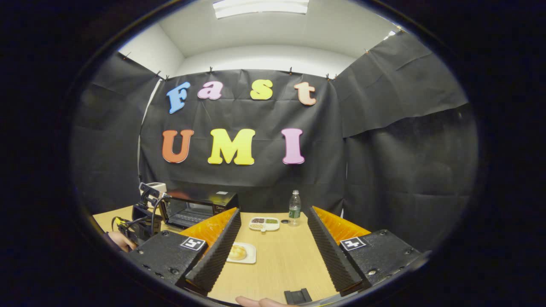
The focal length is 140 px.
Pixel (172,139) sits 89.8 centimetres from the camera.
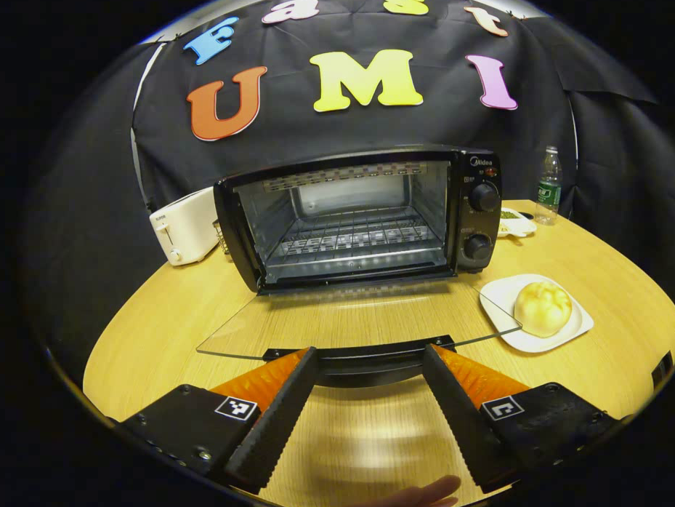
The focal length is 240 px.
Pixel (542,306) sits 16.1 centimetres from the camera.
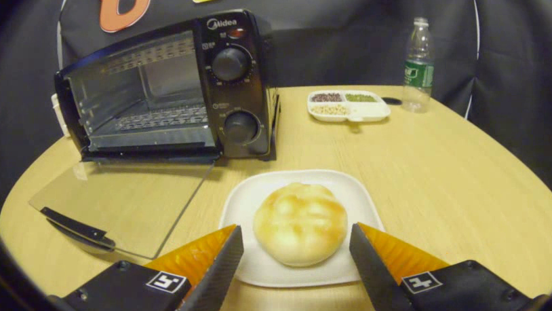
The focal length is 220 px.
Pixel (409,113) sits 37.7 centimetres from the camera.
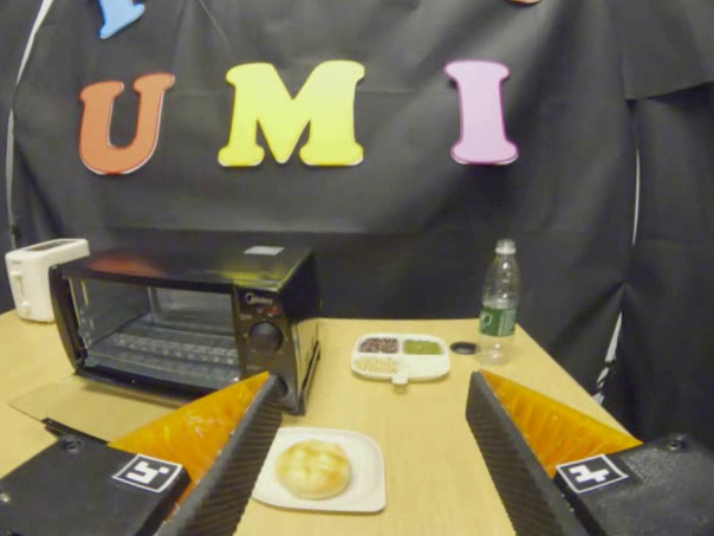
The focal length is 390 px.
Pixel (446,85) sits 80.6 centimetres from the camera.
